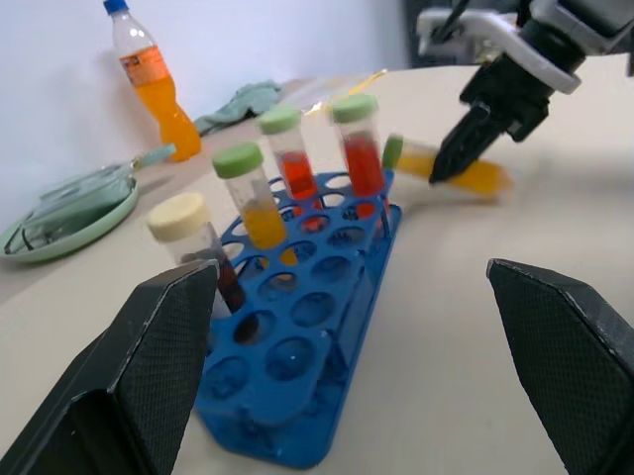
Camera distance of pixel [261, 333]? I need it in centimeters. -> 23.0cm.
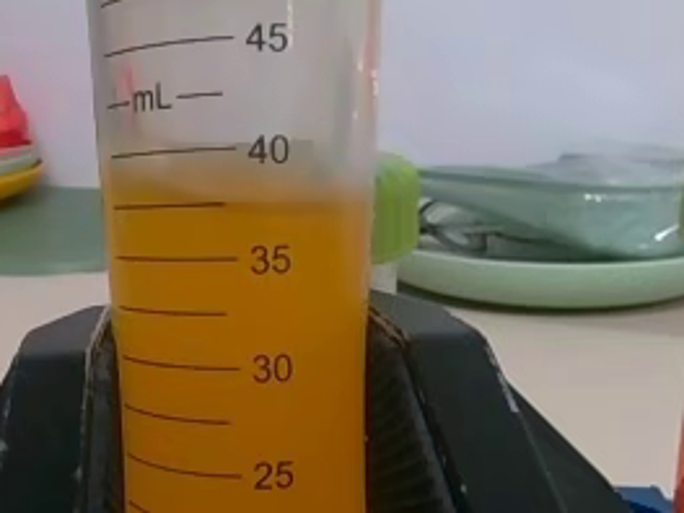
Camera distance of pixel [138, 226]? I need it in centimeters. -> 8.9cm.
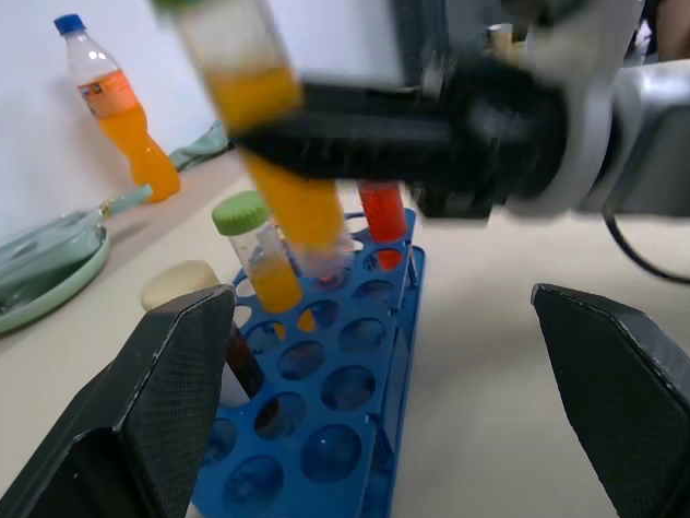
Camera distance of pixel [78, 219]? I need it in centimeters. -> 54.8cm.
